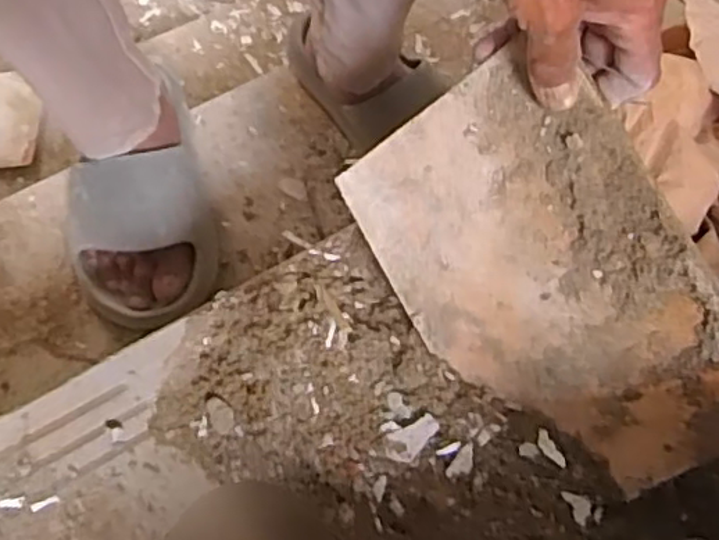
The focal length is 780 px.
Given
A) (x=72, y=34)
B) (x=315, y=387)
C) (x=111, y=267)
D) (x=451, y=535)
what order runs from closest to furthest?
(x=451, y=535)
(x=315, y=387)
(x=72, y=34)
(x=111, y=267)

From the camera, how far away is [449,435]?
40.3cm

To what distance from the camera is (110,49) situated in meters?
0.561

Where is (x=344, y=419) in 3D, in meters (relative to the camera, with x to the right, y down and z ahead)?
(-0.007, 0.078, 0.420)

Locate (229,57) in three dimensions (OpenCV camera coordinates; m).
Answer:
(-0.167, -0.277, 1.000)

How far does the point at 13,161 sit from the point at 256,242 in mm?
412

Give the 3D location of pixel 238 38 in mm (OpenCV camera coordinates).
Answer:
(-158, -305, 1007)

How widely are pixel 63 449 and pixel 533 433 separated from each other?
0.263 meters

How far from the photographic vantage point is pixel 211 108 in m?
0.756

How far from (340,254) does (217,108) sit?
322 mm

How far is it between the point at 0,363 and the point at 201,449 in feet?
0.983

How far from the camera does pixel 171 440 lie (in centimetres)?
46.2

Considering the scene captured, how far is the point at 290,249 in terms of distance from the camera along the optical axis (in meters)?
0.699

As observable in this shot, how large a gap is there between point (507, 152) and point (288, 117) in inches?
15.30

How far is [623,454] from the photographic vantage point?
0.390m

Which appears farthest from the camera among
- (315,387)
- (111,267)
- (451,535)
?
(111,267)

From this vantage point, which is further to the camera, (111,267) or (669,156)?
(111,267)

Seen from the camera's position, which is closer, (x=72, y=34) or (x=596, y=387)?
(x=596, y=387)

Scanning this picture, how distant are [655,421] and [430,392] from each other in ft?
0.377

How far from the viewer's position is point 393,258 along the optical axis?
0.446m

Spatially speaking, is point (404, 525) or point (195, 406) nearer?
point (404, 525)

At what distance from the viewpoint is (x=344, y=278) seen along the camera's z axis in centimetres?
48.7

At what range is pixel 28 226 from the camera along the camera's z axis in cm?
71.9
